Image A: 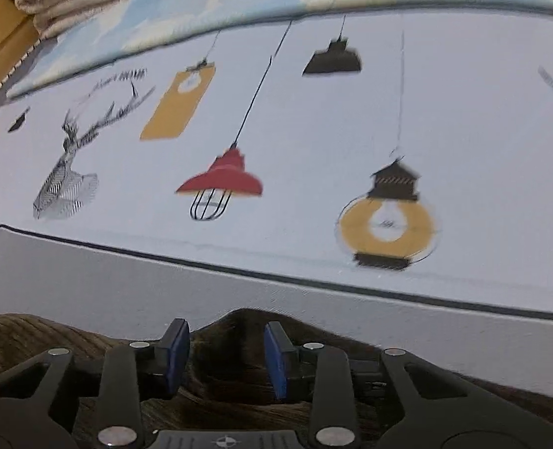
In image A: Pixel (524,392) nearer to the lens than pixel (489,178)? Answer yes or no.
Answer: Yes.
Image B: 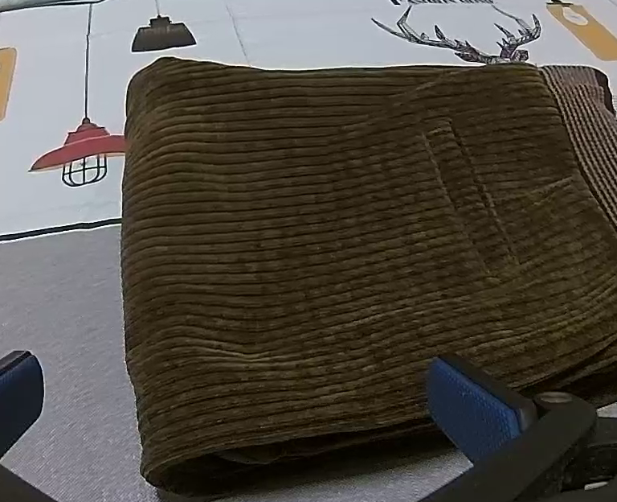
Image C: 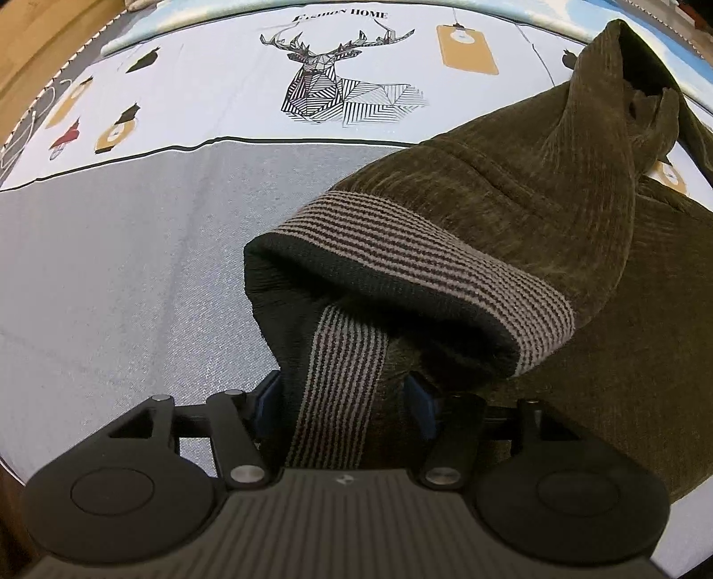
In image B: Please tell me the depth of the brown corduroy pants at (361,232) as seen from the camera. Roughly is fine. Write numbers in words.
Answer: Three hundred four millimetres.
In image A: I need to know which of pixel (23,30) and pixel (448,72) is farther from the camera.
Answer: Pixel (23,30).
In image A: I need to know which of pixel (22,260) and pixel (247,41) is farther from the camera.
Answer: Pixel (247,41).
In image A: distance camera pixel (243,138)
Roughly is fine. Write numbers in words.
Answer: Three hundred twelve millimetres.
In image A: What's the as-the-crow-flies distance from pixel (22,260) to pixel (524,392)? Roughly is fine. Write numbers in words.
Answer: Four hundred fifty millimetres.
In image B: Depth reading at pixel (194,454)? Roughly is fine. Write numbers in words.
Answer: Two hundred fifteen millimetres.
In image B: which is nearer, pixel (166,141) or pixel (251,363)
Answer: Pixel (251,363).
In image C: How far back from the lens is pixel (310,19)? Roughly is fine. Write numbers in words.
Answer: Three hundred sixteen millimetres.
